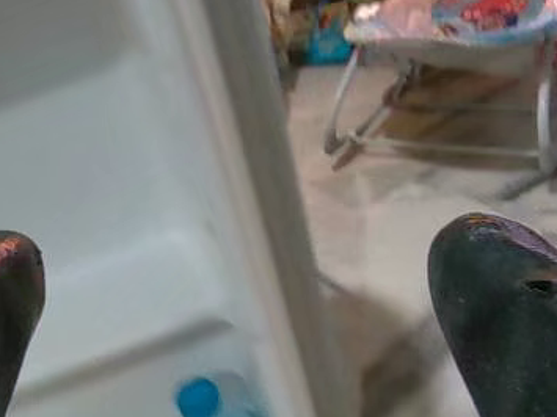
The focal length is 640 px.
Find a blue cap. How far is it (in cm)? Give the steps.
Pixel: (198, 397)
Opposite edges: (176, 400), (218, 400)
Apparent size = 218 - 176 = 42 px
True size: about 2.8 cm
Distance = focal length * true size / apparent size = 640 * 2.8 / 42 = 42.7 cm
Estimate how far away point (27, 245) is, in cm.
9.6
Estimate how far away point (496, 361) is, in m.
0.083
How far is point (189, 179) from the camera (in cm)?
30.6
